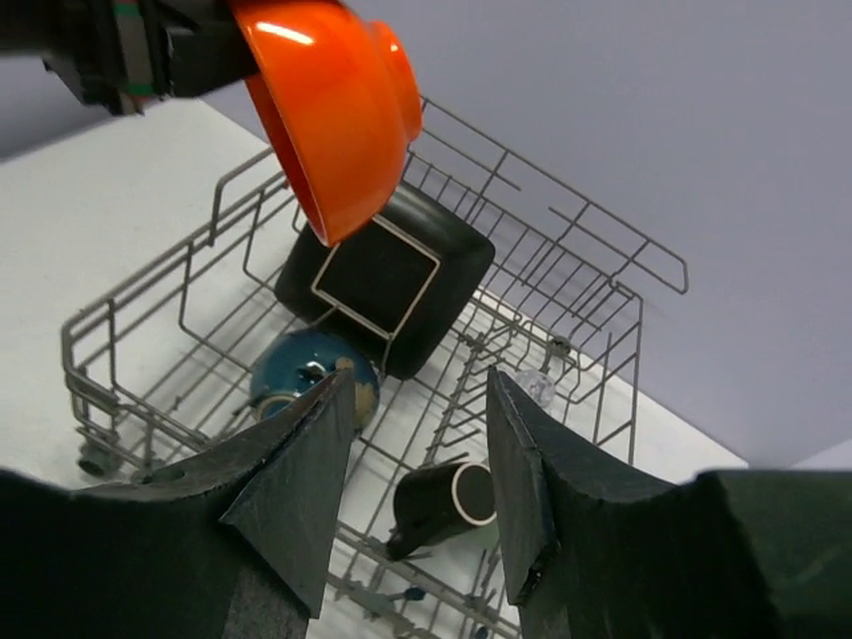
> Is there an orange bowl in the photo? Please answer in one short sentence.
Yes, there is an orange bowl in the photo.
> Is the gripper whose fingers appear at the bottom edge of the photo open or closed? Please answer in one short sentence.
The gripper is open.
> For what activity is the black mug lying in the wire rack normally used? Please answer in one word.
Drinking
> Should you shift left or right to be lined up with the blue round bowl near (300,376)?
Pretty sure it's left.
